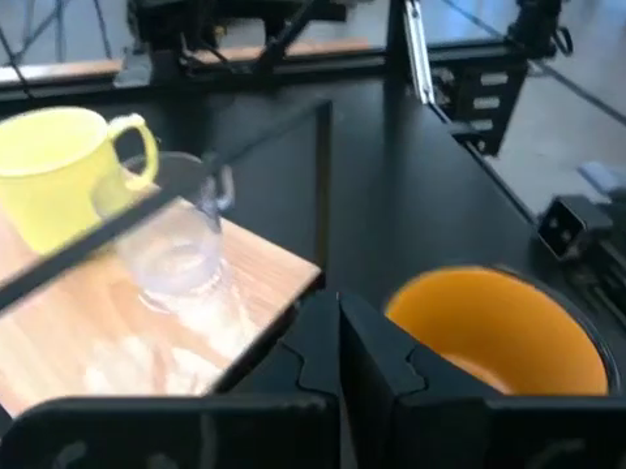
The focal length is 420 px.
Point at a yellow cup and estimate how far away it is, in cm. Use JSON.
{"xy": [38, 181], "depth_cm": 27.0}
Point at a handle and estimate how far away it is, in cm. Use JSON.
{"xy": [125, 123], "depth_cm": 33.2}
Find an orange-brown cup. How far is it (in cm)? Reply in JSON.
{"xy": [470, 310], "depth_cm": 25.8}
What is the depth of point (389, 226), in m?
0.42
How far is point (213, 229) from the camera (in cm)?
28.5
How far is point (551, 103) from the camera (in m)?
2.73
